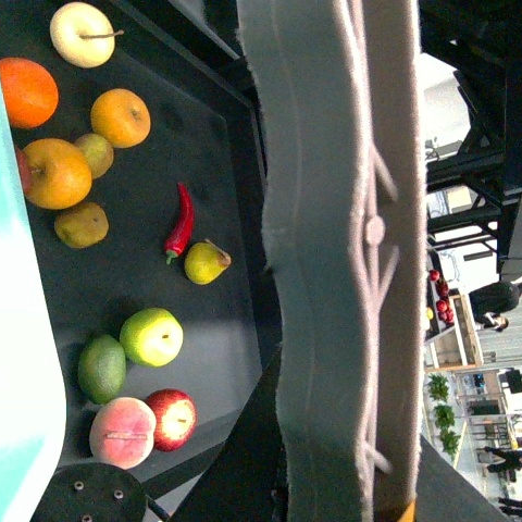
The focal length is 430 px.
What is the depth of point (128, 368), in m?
0.596
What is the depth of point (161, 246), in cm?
71.2
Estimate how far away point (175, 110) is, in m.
0.823
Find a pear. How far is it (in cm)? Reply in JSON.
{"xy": [206, 263], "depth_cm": 74.2}
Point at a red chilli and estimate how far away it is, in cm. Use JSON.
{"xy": [185, 226], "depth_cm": 75.0}
